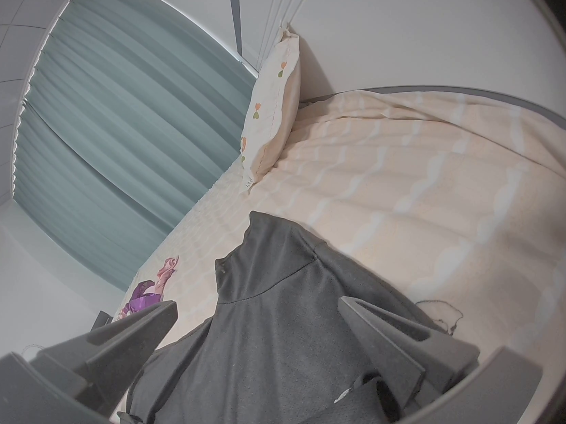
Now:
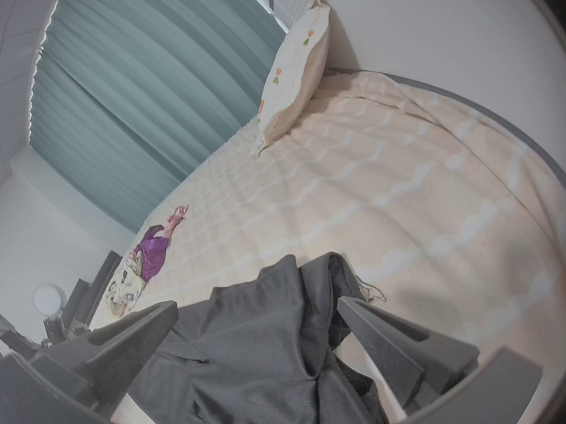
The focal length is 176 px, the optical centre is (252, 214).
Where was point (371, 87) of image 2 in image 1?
[349, 106]
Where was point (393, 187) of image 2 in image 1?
[412, 187]
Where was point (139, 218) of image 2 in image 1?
[128, 275]
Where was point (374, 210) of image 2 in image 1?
[402, 216]
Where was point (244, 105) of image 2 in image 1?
[225, 153]
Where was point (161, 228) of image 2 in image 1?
[151, 283]
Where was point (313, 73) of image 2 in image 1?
[291, 103]
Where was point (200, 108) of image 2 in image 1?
[181, 159]
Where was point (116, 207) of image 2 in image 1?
[103, 265]
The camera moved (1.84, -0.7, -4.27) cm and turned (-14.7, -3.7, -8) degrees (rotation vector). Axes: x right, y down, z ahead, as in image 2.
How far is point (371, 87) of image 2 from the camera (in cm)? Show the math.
Same point in image 1: (349, 106)
Lens distortion: too large to triangulate
Depth ≈ 28.7 cm
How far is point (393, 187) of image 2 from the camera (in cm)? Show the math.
Same point in image 1: (412, 187)
Lens distortion: too large to triangulate
Depth ≈ 16.4 cm
